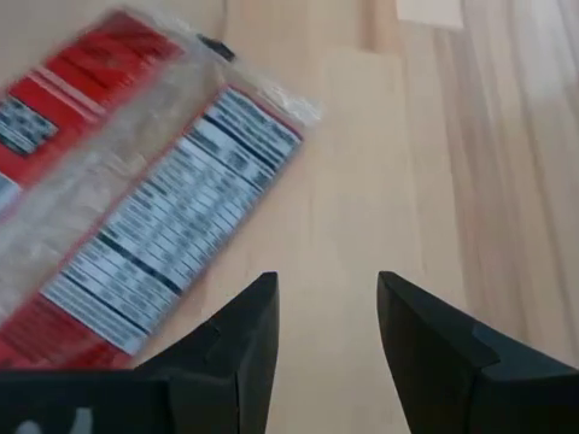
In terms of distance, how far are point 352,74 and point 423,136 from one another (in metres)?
0.047

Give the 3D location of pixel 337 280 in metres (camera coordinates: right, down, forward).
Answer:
(0.019, 0.026, 0.158)

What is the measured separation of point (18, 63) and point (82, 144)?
4.7 cm

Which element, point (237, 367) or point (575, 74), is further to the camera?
point (575, 74)

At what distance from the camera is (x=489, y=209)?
18.4 centimetres

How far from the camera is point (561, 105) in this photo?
8.49 inches

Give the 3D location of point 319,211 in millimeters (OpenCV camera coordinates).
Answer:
(13, -2, 167)

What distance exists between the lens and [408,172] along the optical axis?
0.182 metres

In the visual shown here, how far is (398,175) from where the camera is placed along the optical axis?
0.593 feet

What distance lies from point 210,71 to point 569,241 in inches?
7.49

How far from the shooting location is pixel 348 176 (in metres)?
0.176

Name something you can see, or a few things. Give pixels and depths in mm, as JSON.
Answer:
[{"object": "bag", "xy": [93, 206], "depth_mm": 151}]

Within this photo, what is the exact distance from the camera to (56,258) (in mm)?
142

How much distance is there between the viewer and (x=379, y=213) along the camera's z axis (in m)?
0.172

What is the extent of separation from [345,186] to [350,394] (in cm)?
8.5

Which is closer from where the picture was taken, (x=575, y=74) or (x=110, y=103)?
(x=110, y=103)

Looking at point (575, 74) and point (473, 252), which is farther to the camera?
point (575, 74)

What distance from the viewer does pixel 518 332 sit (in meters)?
0.165
